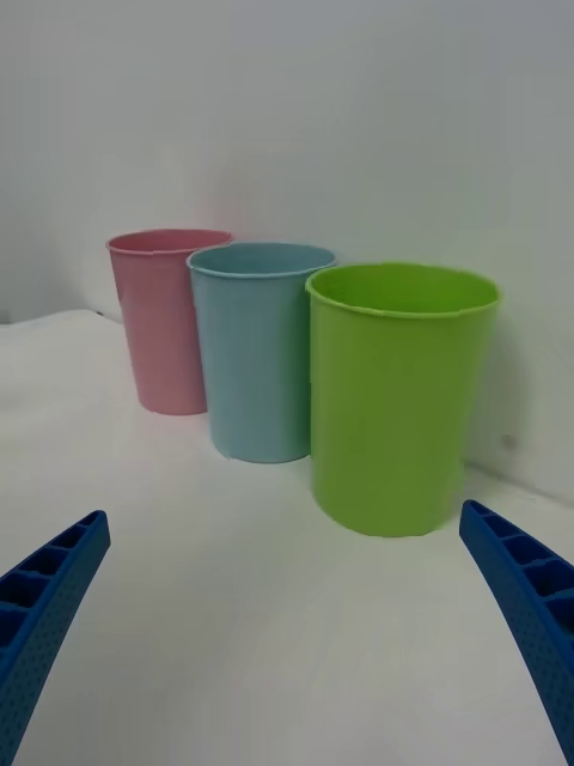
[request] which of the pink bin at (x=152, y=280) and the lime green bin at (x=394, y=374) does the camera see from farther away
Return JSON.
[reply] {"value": "pink bin"}
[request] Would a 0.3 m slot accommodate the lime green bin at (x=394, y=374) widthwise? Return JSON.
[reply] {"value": true}
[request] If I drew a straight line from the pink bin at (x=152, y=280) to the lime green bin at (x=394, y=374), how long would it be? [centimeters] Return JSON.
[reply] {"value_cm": 32.7}
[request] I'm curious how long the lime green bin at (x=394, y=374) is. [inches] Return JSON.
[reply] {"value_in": 10.3}
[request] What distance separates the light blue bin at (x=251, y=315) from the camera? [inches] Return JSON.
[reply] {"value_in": 18.0}
